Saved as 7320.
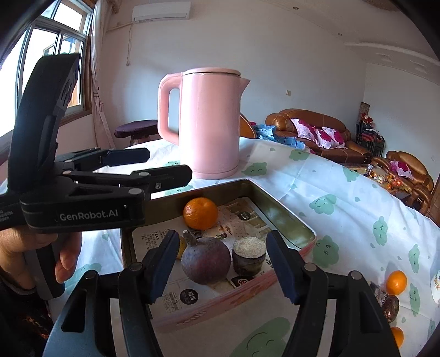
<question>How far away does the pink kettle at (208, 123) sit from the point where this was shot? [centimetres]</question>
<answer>30.0 cm.</answer>
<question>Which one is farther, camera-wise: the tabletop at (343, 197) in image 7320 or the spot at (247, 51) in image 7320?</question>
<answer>The spot at (247, 51) in image 7320.</answer>
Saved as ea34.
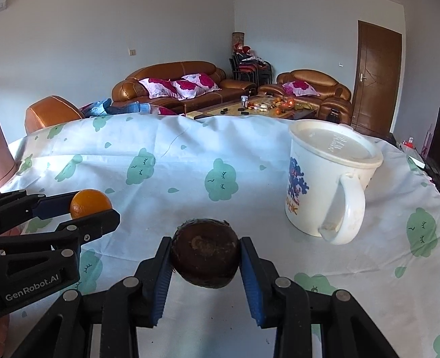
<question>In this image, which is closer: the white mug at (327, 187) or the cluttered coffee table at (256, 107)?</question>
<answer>The white mug.</answer>
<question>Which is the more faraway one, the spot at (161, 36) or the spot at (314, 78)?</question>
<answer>The spot at (314, 78).</answer>
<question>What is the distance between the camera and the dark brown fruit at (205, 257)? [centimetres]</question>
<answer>9.9 cm.</answer>
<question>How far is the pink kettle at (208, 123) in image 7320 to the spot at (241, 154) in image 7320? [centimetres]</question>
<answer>15.5 cm.</answer>
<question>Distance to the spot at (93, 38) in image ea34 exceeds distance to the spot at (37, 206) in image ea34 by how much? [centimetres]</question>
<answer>163.9 cm.</answer>
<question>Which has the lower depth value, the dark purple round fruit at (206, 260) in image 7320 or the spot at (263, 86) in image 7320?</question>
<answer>The dark purple round fruit at (206, 260) in image 7320.</answer>
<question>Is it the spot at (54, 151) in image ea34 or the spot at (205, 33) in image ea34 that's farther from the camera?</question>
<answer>The spot at (205, 33) in image ea34.</answer>
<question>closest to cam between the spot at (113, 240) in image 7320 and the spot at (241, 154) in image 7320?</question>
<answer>The spot at (113, 240) in image 7320.</answer>
